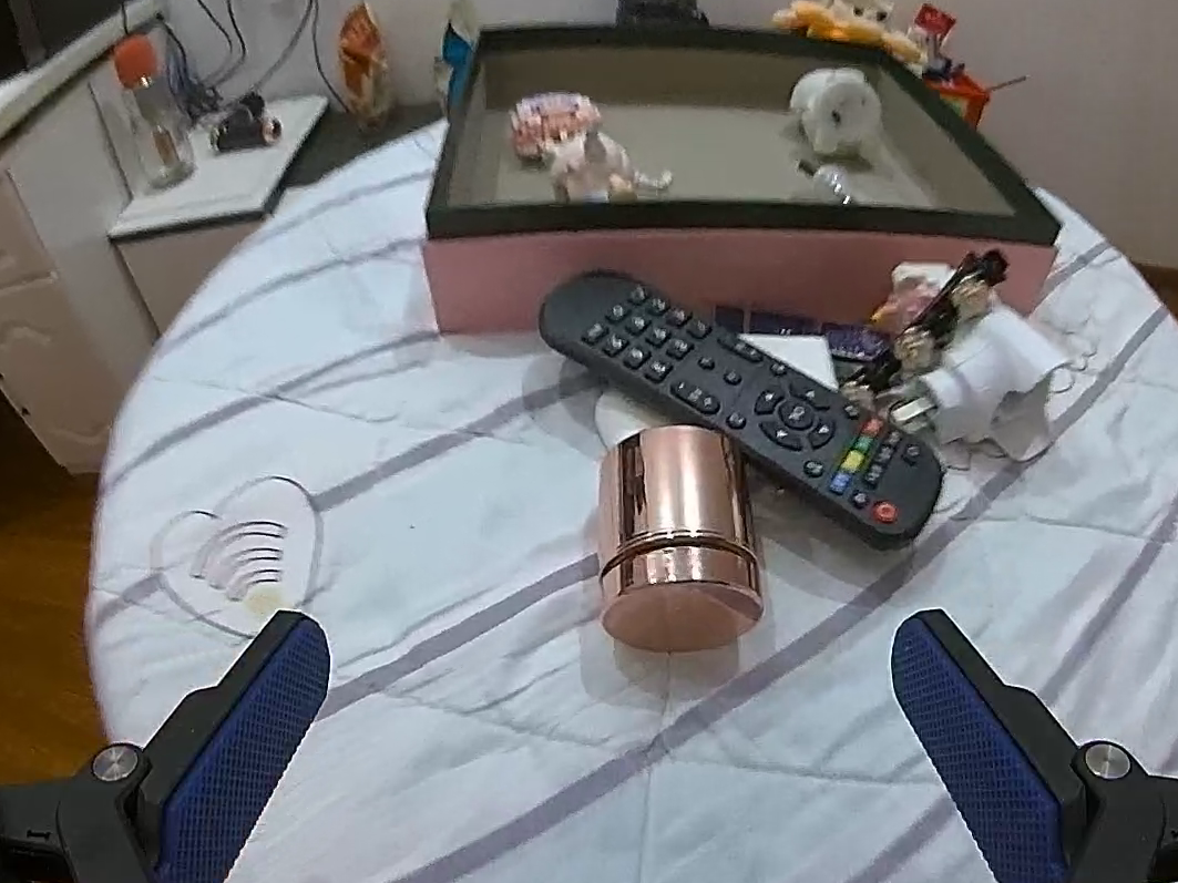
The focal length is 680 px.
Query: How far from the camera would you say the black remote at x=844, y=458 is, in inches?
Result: about 8.0 in
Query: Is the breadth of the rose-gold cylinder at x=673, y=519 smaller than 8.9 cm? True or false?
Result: true
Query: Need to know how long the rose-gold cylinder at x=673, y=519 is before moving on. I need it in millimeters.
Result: about 64 mm
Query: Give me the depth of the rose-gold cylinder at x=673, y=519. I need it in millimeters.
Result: about 179 mm
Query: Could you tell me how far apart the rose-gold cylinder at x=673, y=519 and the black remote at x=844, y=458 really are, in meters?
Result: about 0.064 m
